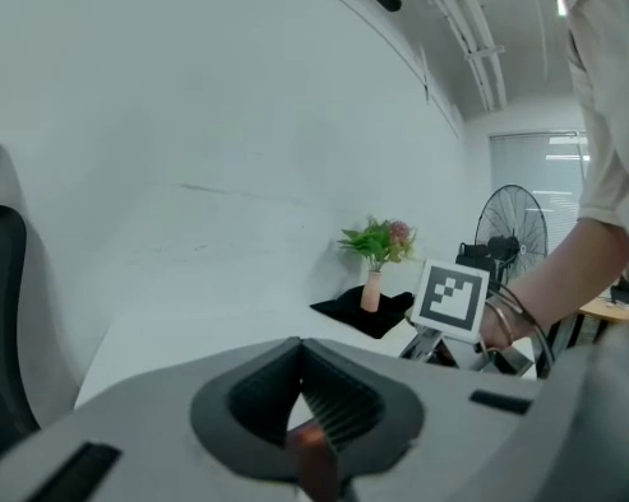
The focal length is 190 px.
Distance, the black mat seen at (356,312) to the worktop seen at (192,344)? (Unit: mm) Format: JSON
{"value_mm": 437}
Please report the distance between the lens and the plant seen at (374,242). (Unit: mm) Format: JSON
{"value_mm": 544}
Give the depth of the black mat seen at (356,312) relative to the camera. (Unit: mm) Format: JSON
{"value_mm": 560}
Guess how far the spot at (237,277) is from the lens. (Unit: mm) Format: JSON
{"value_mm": 452}
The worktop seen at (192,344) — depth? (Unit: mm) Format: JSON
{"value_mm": 311}
